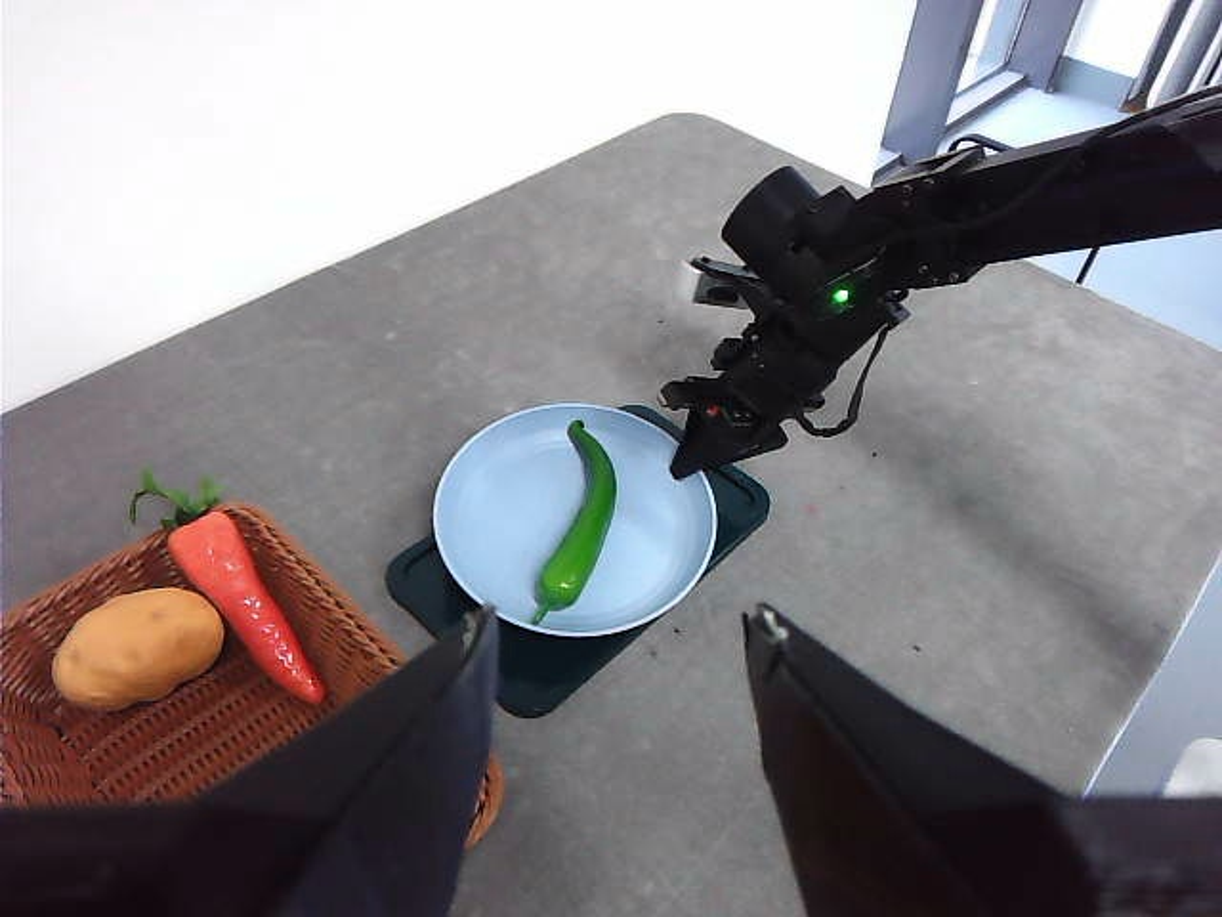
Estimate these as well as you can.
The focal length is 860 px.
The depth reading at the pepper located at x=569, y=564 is 61.2 centimetres.
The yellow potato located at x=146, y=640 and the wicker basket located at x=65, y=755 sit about 8.2 centimetres from each other.
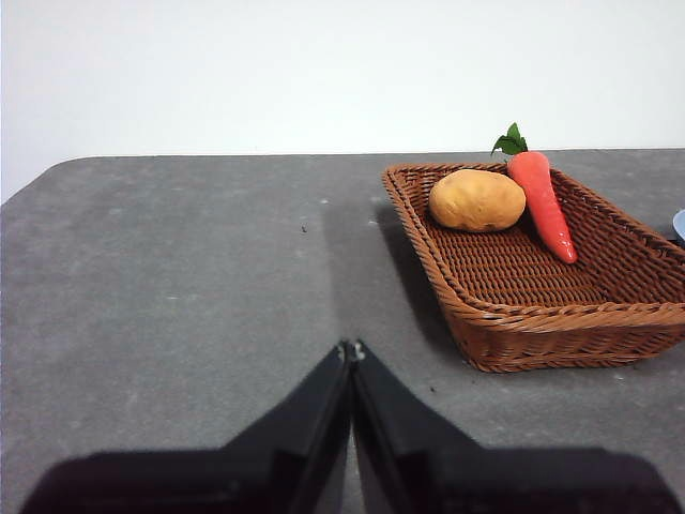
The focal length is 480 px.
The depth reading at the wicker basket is 27.8 centimetres.
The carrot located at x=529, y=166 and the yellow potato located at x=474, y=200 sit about 8.1 centimetres from each other.
